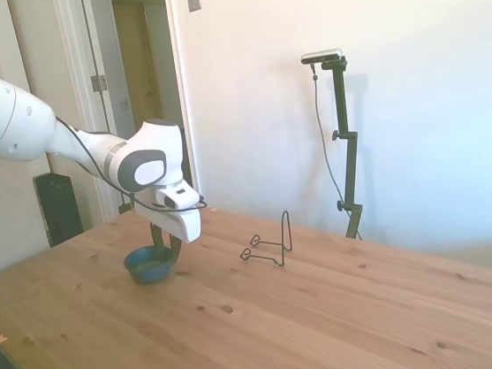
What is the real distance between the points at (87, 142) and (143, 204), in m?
0.215
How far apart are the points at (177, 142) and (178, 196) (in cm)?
11.2
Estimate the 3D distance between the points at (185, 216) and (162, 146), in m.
0.154
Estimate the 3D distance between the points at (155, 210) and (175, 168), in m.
0.130
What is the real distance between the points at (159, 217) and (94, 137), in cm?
23.1
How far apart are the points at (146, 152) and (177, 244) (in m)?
0.265
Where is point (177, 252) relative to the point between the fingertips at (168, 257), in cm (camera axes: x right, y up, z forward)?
2.4, 1.8, -2.7
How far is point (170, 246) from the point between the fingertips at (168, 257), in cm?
5.8
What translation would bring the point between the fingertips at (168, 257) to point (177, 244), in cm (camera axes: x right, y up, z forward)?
2.7, 4.0, -3.9
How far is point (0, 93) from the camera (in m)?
0.459
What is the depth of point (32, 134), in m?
0.488
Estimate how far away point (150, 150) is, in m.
0.673
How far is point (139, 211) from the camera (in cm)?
85.4
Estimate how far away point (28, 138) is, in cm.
48.6
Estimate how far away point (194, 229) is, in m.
0.743
